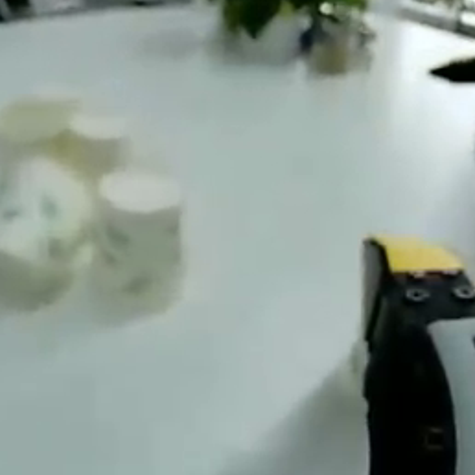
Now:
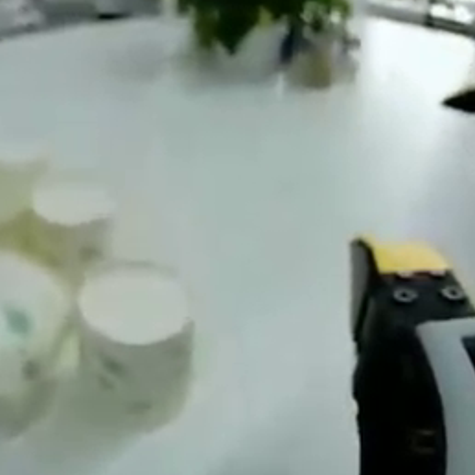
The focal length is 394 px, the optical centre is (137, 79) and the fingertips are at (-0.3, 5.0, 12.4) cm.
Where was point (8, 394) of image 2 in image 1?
[35, 265]
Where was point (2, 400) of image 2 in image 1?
[30, 269]
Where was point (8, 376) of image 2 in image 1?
[36, 251]
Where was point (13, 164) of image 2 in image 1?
[56, 100]
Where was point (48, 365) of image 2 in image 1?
[69, 252]
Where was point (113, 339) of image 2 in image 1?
[122, 209]
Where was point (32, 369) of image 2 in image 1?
[56, 247]
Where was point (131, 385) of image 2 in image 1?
[134, 259]
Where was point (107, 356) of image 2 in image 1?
[116, 230]
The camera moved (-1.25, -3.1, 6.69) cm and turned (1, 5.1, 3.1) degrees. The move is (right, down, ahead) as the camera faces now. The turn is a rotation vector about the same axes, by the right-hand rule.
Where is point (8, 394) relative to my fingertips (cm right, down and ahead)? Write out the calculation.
Match in image 1: (35, 265)
Lens distortion: too large to triangulate
Depth by eye ≈ 13.3 cm
Right of the camera ≈ -6.1 cm
Down from the camera ≈ 14.9 cm
From the fingertips = (right, down, depth) - fingertips = (-6.1, 14.9, 13.3) - (-0.3, 5.0, 12.4) = (-5.8, 9.9, 0.9) cm
Between the fingers? no
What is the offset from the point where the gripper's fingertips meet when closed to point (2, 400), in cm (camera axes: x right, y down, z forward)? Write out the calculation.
Match in image 1: (30, 269)
Lens distortion: too large to triangulate
Depth by eye ≈ 13.2 cm
Right of the camera ≈ -6.4 cm
Down from the camera ≈ 15.3 cm
From the fingertips = (right, down, depth) - fingertips = (-6.4, 15.3, 13.2) - (-0.3, 5.0, 12.4) = (-6.1, 10.3, 0.8) cm
Between the fingers? no
